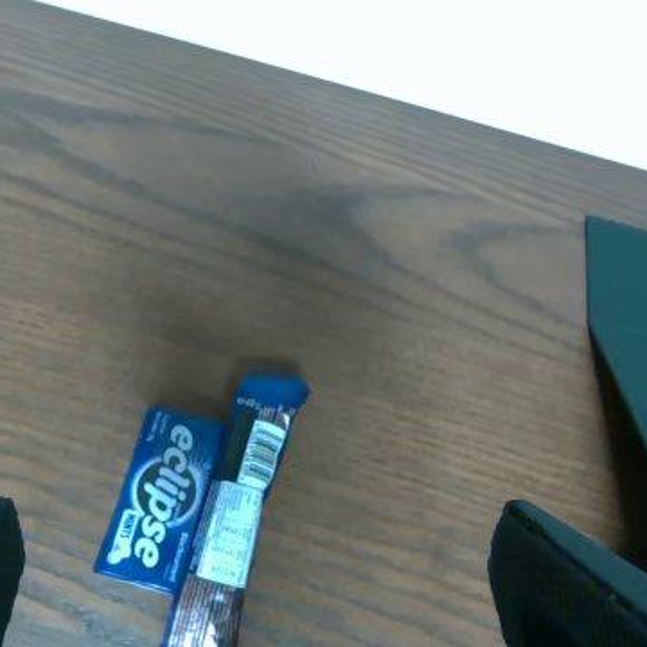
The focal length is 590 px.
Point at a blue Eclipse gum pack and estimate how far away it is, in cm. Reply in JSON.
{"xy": [146, 547], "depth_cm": 24.9}
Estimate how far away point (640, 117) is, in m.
0.37
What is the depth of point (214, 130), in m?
0.37
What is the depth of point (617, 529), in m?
0.30
